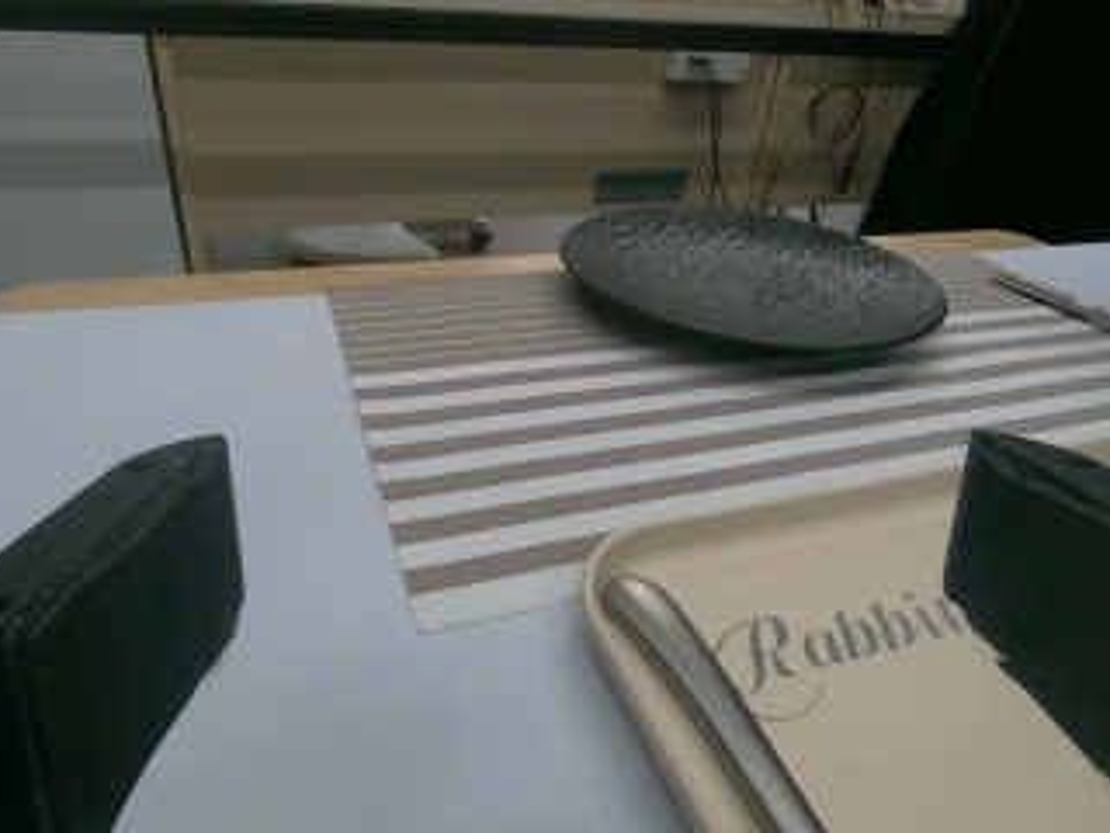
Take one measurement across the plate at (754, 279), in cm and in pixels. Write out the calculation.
Real size ≈ 20.0 cm
Edge pixels: (565, 240), (942, 316)
Size in the image = √((942 − 565)² + (316 − 240)²) = 385 px
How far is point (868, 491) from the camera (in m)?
0.263
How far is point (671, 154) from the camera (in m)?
1.532
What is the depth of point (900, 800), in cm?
17.3
